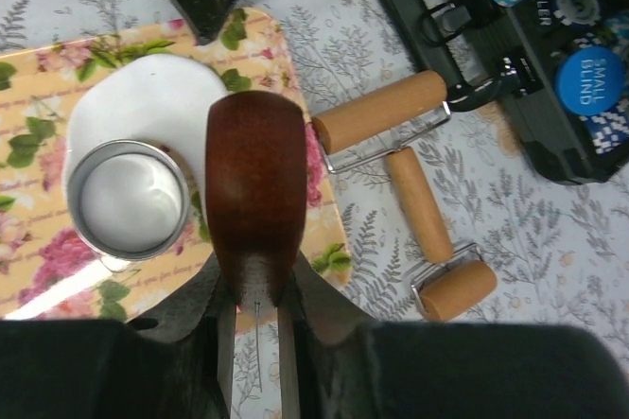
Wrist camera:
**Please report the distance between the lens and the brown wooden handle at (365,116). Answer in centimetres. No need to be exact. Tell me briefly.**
The brown wooden handle at (365,116) sits about 29 centimeters away.

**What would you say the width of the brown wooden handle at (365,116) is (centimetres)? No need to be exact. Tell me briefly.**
Around 3 centimeters across.

